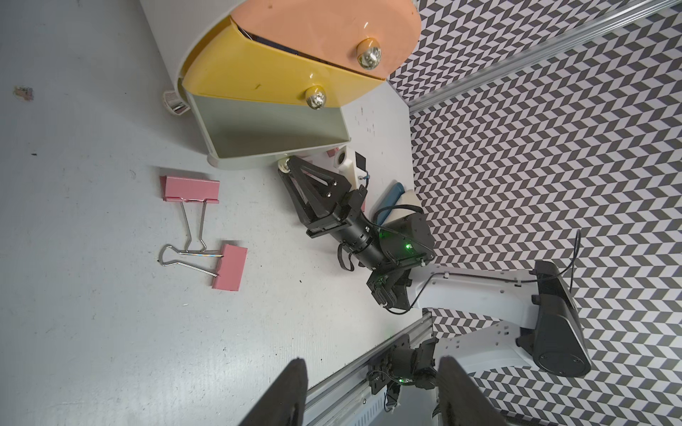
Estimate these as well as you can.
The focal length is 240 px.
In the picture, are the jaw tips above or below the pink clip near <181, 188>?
below

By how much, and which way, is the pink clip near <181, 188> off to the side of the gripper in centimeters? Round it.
20 to the left

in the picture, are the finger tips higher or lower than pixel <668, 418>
higher

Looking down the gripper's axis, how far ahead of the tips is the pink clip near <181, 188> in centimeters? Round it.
19

